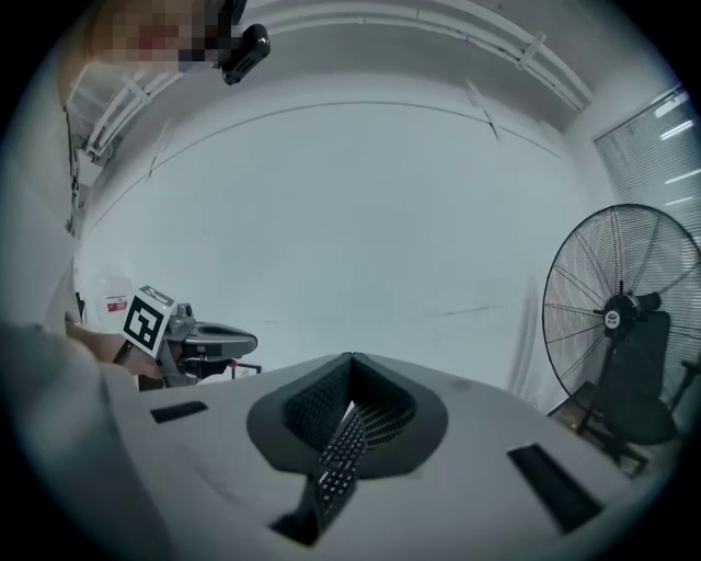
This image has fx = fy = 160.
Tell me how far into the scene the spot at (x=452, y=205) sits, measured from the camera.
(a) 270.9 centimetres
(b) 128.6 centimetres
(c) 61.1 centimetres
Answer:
(c) 61.1 centimetres
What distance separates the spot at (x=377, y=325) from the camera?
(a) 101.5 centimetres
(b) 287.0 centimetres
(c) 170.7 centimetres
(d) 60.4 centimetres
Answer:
(d) 60.4 centimetres
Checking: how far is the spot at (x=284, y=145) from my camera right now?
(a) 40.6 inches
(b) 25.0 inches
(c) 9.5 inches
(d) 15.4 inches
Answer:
(b) 25.0 inches
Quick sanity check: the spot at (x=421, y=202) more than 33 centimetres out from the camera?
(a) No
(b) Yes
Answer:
(b) Yes
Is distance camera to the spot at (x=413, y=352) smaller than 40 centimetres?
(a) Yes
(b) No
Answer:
(b) No
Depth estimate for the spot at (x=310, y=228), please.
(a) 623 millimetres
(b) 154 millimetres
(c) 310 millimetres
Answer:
(a) 623 millimetres
